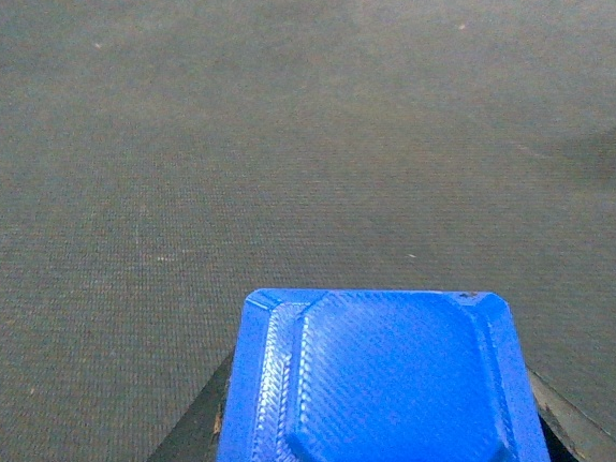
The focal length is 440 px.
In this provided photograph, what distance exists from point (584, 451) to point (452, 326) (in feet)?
0.084

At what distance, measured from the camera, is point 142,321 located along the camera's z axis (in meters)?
0.170

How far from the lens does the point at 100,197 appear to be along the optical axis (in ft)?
0.736

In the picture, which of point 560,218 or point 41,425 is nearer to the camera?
point 41,425

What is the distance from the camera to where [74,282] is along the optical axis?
0.611ft

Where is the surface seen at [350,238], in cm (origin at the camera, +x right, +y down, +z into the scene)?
(1.9, 0.4, 19.4)

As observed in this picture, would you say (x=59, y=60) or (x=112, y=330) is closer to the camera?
(x=112, y=330)

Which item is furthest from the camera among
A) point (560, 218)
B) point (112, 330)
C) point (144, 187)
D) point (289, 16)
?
point (289, 16)

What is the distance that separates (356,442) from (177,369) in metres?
0.112

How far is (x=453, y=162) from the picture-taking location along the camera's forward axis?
0.226 m

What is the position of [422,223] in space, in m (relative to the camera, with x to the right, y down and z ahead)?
(0.052, -0.003, 0.198)

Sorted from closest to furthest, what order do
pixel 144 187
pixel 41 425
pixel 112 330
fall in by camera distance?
pixel 41 425 < pixel 112 330 < pixel 144 187

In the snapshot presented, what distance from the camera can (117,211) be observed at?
8.50 inches

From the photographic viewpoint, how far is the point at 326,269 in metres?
0.183

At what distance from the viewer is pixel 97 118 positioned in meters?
0.280

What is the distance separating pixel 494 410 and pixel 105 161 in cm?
24.1

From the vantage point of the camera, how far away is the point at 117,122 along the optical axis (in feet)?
0.902

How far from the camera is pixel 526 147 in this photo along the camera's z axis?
0.230 metres

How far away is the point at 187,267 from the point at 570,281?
15.8cm

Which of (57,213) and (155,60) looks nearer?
(57,213)

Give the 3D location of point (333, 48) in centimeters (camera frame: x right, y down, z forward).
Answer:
(1.9, -13.6, 33.0)

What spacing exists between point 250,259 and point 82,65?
24.7cm

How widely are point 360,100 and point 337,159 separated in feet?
0.203
